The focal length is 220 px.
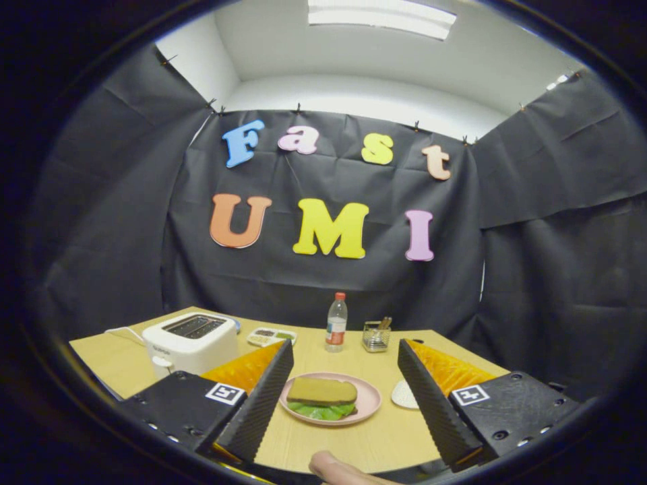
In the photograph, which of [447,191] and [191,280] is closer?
[191,280]

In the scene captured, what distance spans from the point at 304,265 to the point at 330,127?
0.972 meters

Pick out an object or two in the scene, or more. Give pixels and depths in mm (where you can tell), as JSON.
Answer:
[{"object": "bottle", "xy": [336, 322], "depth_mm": 640}, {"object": "pink plate", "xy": [368, 403], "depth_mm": 311}, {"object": "leafy greens", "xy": [322, 410]}, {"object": "small tray", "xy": [271, 336], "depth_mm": 692}, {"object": "wooden table", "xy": [362, 441]}, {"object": "glass holder", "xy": [376, 336]}]

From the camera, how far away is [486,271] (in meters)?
0.972

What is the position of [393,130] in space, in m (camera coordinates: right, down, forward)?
(0.425, -0.853, 1.189)

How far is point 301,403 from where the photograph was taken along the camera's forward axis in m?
0.264

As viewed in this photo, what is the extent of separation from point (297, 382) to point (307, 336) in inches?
18.60

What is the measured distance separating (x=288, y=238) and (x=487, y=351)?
1317mm

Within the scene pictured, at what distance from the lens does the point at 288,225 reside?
43.27 inches

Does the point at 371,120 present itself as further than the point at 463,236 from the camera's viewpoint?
Yes

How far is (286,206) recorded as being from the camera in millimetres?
1114

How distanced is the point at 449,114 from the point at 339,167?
111.5 cm

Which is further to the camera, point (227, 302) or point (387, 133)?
point (387, 133)

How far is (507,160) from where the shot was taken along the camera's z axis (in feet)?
2.703

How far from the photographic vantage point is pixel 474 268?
1.002 meters

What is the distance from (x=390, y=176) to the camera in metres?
1.154

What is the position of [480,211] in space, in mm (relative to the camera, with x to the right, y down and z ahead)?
(945, -231, 1062)

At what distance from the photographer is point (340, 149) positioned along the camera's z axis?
1.171 meters
